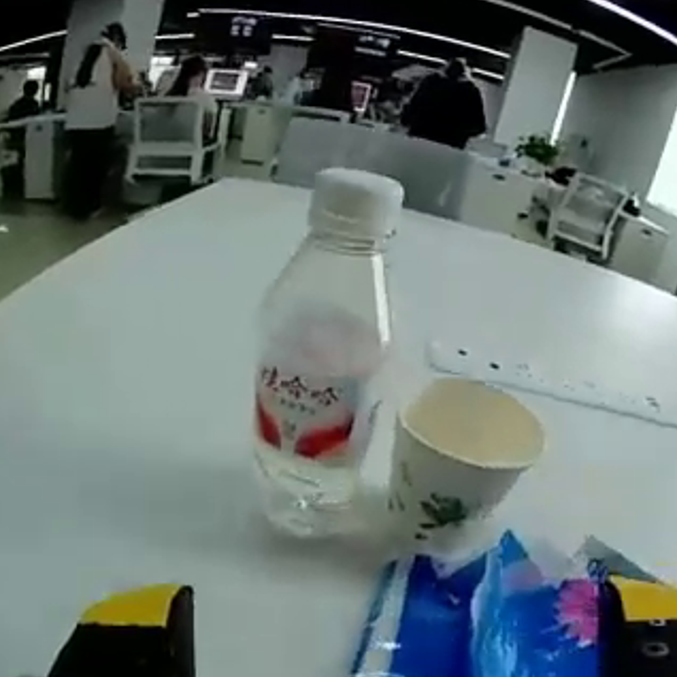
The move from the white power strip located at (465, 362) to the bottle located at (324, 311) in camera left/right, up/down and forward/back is 88 mm to the left, 2 mm up and 255 mm back.
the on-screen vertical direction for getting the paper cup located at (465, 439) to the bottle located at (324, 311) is up
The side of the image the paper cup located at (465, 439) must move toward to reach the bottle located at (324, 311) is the left.
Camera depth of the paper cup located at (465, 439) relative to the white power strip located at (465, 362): closer.
